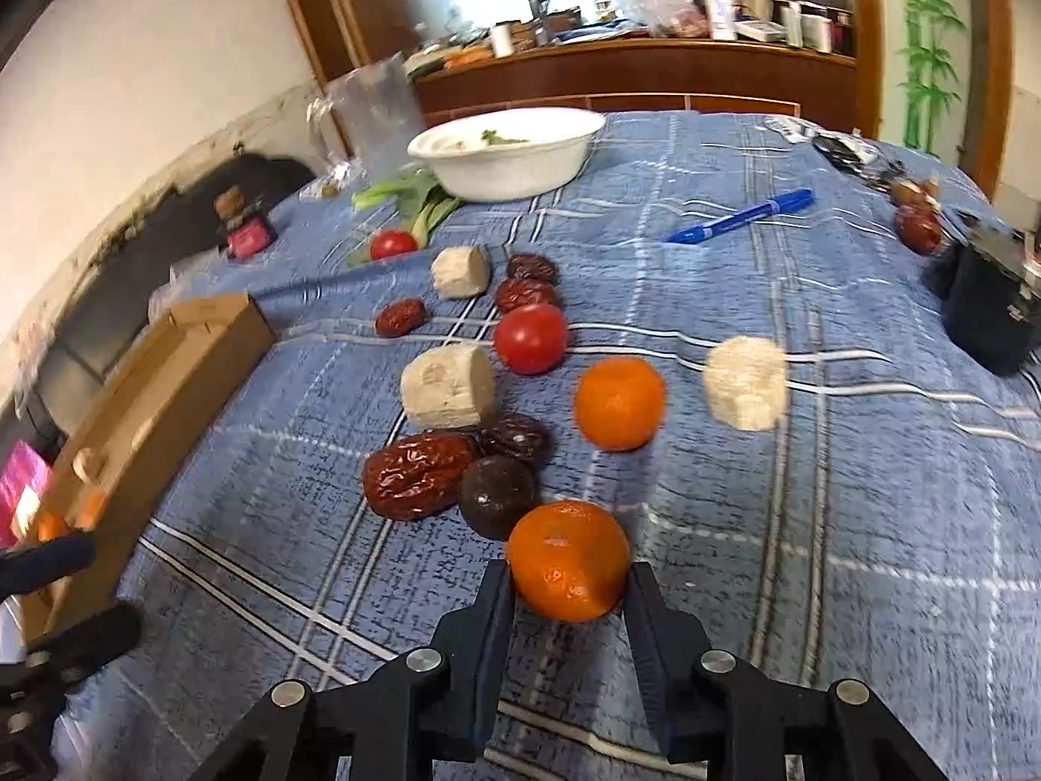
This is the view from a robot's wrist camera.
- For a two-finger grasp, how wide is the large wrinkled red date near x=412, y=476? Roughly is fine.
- 3 centimeters
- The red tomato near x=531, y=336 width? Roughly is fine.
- 3 centimeters
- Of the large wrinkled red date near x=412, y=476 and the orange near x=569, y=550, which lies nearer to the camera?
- the orange
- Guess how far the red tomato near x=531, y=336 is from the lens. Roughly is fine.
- 18 centimeters
